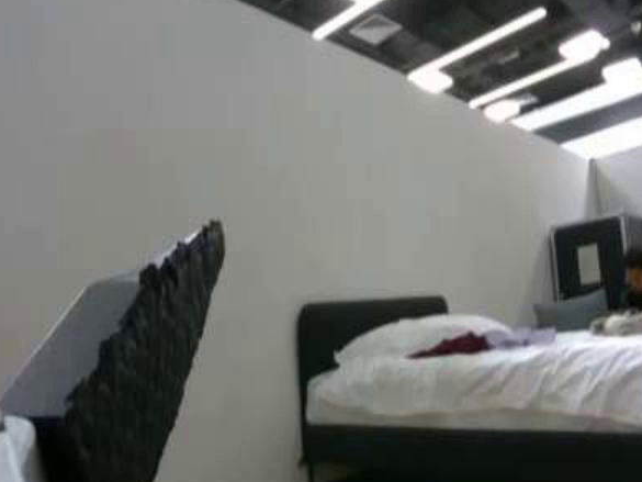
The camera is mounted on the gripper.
Question: Tell me the distance between the camera and the point at (545, 77). [feet]
Answer: 25.3 feet

Question: Is the point at (631, 96) nearer the camera than the point at (380, 169) is? Answer yes or no.
Answer: no

Question: depth of the point at (357, 147)
[feet]
Answer: 11.3 feet

